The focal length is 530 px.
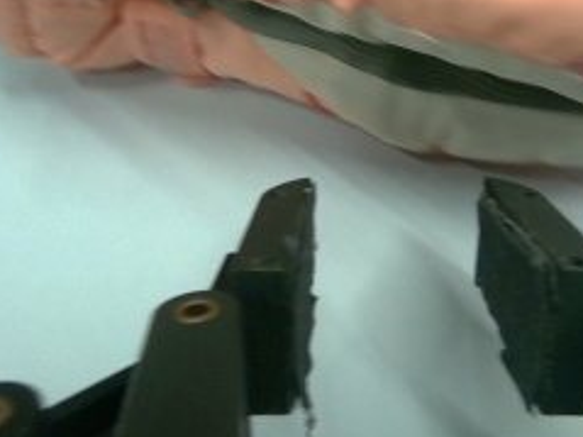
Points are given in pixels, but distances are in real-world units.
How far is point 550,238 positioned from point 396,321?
0.170 ft

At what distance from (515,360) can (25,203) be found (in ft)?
0.445

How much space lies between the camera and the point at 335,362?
11.7cm

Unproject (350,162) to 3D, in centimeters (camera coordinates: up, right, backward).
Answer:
(1.5, 1.6, -14.2)

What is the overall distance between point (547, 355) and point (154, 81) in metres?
0.143

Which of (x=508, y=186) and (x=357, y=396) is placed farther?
(x=357, y=396)

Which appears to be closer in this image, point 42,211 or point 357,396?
point 357,396

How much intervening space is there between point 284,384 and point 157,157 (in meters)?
0.098

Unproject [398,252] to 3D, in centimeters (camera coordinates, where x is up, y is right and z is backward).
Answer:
(-0.8, 2.6, -12.7)

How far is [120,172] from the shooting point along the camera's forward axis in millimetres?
156

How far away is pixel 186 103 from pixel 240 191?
0.039 metres

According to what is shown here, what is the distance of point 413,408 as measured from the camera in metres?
0.109

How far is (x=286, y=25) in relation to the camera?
130mm

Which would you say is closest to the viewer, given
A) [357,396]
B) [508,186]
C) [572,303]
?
[572,303]

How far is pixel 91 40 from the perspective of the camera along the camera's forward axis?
0.158 metres

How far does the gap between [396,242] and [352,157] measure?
0.094 ft

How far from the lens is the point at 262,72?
14.5 centimetres

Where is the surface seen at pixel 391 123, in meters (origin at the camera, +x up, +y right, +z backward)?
(0.023, 0.025, -0.127)

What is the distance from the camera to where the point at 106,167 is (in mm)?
158

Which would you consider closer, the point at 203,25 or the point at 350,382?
the point at 350,382

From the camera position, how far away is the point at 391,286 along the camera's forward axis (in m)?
0.123

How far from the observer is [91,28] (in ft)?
0.511

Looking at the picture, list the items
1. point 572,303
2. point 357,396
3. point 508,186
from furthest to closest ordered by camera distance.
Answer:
point 357,396 > point 508,186 > point 572,303
